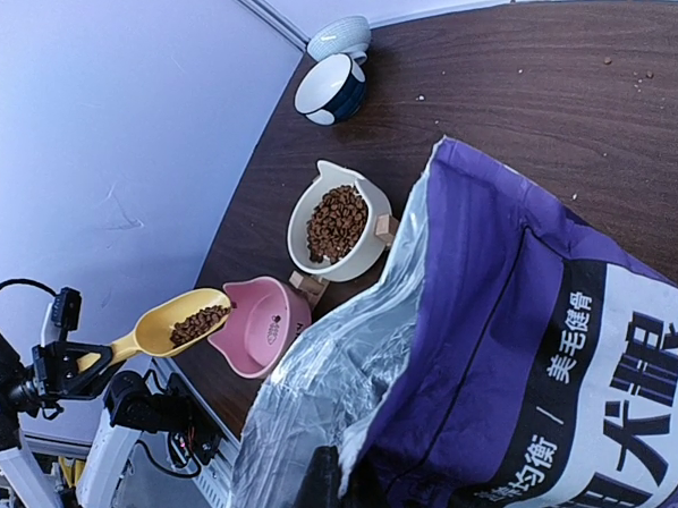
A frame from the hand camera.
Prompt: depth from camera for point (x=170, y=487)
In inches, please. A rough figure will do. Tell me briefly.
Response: That's 22 in.

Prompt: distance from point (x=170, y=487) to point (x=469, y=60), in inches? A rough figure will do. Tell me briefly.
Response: They're about 32 in apart.

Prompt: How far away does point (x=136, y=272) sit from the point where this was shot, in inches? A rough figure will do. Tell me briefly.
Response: I'd estimate 26 in.

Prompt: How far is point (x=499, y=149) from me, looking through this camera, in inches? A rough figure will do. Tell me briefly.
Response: Somewhere near 15 in.

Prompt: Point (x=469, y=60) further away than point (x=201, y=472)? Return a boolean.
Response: False

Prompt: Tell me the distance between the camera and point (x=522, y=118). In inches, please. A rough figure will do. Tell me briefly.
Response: Point (x=522, y=118) sits about 14 in away.

